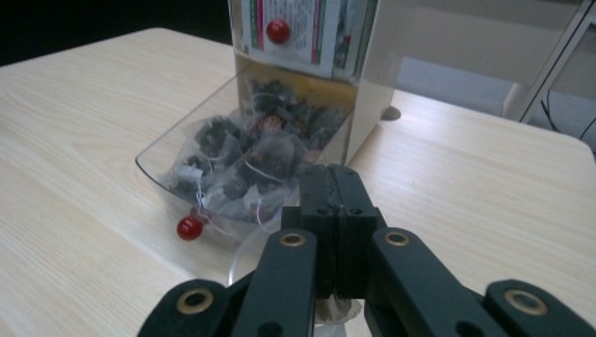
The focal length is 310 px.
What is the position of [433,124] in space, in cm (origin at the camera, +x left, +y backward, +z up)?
(-17.9, -40.1, 5.8)

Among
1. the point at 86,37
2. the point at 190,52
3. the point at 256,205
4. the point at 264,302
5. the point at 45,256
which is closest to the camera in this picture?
the point at 264,302

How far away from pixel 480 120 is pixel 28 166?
1.754ft

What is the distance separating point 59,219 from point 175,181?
109 millimetres

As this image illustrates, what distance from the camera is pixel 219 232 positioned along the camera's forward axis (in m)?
0.22

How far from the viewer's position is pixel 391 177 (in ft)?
1.03

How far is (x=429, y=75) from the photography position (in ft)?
6.08

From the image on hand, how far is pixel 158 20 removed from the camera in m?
1.15

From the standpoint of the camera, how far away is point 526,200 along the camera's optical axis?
298 millimetres

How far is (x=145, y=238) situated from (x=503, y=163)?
0.37 meters

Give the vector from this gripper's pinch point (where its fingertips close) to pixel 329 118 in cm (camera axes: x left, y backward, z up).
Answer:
(-2.0, -16.3, 5.1)

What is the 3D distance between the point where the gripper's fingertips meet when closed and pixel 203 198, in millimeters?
140

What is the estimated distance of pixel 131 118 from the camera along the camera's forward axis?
378 millimetres

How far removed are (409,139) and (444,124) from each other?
2.83 inches

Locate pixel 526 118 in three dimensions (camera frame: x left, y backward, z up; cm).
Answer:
(-103.1, -136.5, 22.4)

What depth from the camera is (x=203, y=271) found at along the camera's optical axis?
0.22 m

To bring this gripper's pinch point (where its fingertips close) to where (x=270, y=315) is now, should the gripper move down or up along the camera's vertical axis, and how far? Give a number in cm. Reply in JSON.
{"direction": "down", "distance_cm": 1.7}

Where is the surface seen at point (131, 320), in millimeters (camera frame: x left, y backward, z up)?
(107, -195, -99)

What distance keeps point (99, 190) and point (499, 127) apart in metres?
0.48

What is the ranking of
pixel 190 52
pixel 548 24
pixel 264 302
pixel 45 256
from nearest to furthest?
pixel 264 302 → pixel 45 256 → pixel 190 52 → pixel 548 24

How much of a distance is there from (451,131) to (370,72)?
19.9 centimetres

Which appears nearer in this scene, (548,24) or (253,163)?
(253,163)

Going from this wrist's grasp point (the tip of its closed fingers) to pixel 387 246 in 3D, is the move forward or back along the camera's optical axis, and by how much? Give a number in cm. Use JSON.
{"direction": "back", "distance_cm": 4.4}

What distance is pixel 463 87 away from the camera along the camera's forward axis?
182.4 cm

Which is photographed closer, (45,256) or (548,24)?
(45,256)

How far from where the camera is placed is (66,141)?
1.107ft

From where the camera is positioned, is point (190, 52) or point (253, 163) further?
point (190, 52)
